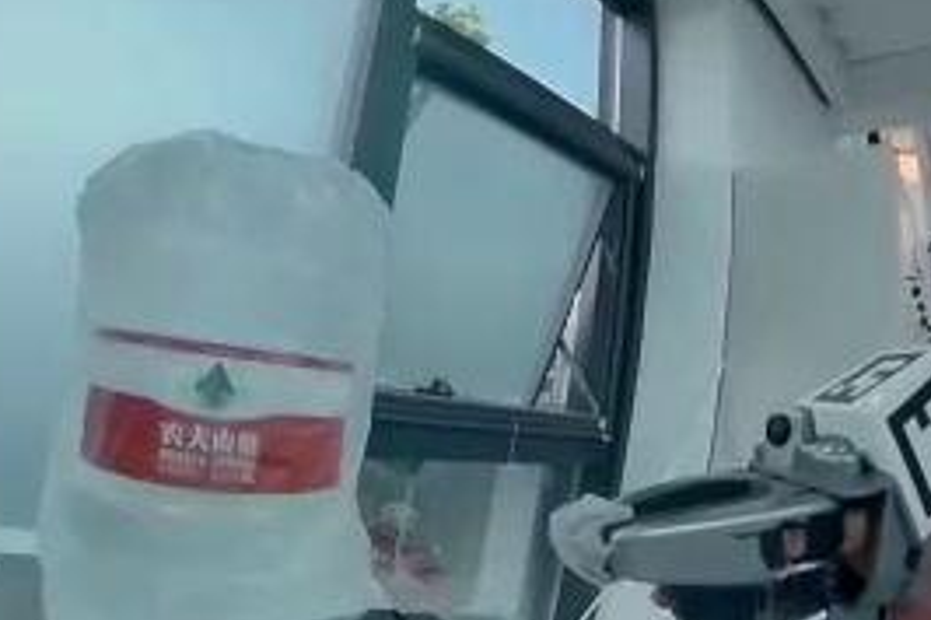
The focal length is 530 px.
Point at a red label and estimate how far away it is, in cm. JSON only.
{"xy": [134, 439], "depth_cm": 33.5}
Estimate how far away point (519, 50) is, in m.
1.333
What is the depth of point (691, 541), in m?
0.198
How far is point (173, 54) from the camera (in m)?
0.831
